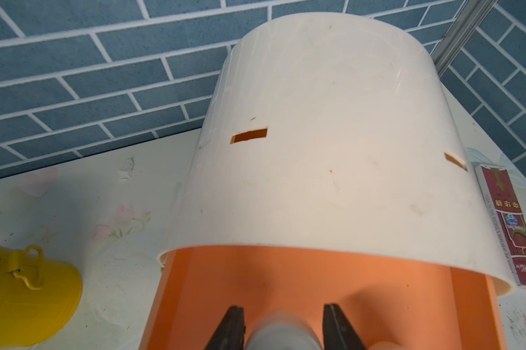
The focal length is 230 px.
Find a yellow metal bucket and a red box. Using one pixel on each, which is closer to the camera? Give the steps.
Yellow metal bucket: at (26, 306), depth ≈ 22.8 cm
Red box: at (525, 263), depth ≈ 34.9 cm
Depths: 22.8 < 34.9
Closer to the camera: yellow metal bucket
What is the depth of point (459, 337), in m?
0.143
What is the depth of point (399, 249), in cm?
9.4
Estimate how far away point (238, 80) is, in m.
0.161
